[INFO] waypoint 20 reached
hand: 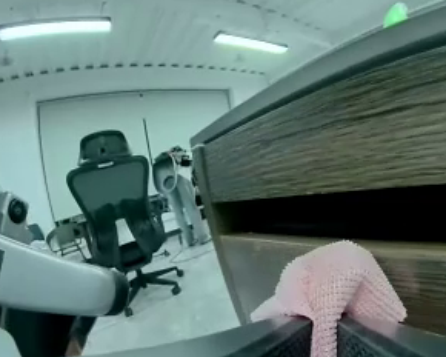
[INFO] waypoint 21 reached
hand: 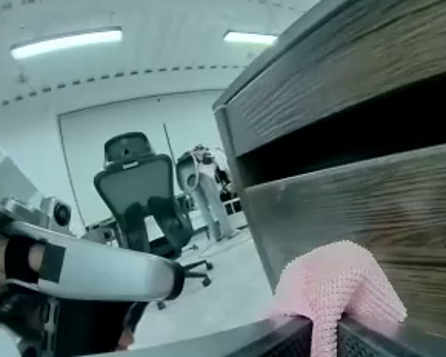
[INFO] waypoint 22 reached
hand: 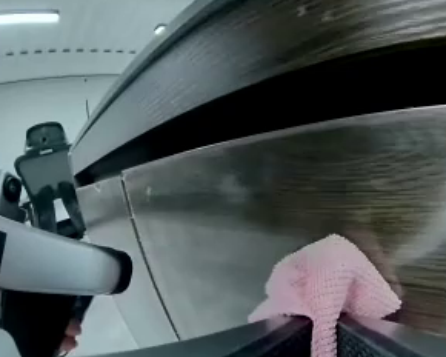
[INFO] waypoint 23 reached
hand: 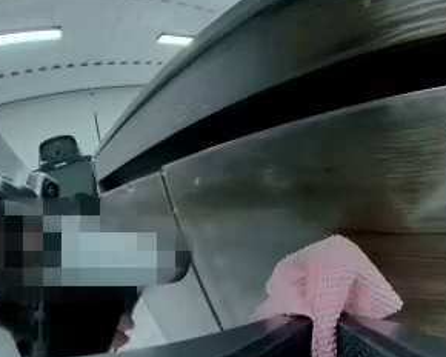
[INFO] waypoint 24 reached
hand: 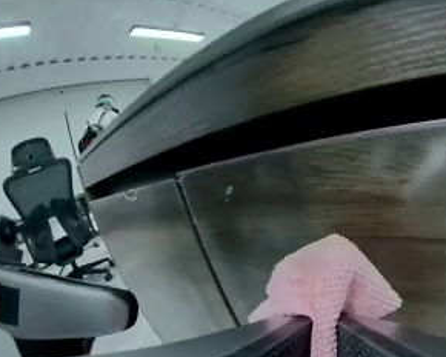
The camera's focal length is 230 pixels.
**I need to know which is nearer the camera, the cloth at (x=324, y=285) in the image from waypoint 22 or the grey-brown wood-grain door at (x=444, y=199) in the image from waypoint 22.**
grey-brown wood-grain door

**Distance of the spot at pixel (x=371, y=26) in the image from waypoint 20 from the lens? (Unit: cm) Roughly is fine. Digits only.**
276

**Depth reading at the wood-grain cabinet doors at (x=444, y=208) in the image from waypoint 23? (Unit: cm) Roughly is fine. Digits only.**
7

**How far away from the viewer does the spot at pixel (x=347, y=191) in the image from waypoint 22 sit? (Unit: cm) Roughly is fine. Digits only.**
9

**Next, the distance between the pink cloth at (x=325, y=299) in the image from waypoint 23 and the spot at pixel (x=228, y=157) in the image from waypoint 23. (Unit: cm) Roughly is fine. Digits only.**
13

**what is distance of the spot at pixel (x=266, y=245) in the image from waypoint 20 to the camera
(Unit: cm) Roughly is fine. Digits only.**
16

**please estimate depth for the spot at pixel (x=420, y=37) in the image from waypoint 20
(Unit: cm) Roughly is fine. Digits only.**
6

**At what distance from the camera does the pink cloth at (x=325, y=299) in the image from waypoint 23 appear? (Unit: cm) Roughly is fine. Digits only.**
8

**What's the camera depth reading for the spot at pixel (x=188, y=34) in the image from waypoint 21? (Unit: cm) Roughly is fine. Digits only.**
333

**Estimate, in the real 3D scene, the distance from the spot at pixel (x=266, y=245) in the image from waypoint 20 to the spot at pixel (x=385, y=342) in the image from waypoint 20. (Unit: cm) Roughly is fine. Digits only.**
11

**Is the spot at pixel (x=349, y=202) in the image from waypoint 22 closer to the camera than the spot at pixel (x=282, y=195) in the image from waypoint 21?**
yes

